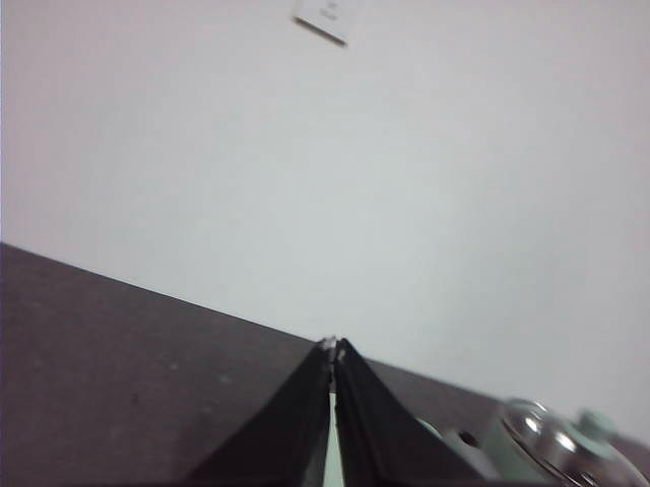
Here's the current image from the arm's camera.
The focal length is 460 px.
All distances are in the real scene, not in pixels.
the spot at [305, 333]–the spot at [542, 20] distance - 25.7in.
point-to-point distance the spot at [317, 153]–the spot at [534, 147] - 15.0in.
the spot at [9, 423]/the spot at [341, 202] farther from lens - The spot at [341, 202].
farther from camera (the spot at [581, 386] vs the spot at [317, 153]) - The spot at [581, 386].
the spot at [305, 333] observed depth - 31.8in.
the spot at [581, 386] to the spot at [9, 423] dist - 38.5in.
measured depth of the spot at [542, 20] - 29.7in.
